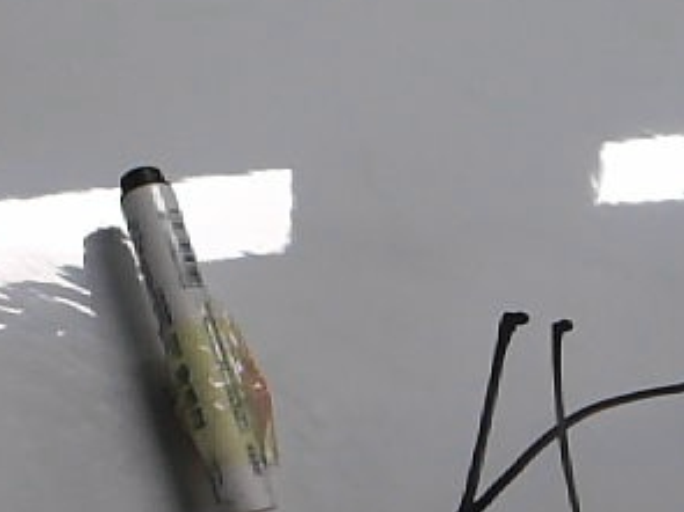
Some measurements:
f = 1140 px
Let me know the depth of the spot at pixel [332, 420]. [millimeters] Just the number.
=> 340
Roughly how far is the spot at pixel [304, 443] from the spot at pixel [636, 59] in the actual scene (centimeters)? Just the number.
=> 23.4
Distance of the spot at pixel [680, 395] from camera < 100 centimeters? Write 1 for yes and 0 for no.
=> 1
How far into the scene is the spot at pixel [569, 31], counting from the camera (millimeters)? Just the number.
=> 463
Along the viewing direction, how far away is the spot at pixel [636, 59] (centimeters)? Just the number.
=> 47.5
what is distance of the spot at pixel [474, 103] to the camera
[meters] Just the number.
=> 0.422
